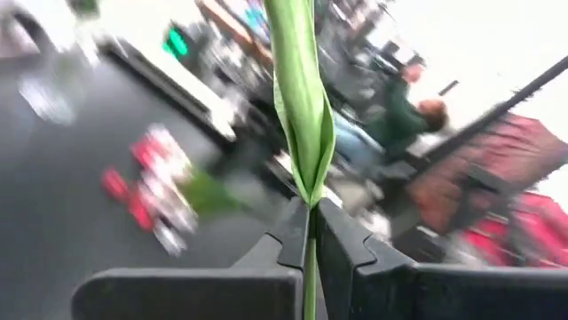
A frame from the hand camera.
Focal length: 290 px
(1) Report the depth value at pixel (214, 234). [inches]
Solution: 19.2
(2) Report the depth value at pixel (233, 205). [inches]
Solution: 22.5
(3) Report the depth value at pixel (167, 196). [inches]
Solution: 18.8
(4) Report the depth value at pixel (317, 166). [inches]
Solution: 4.2
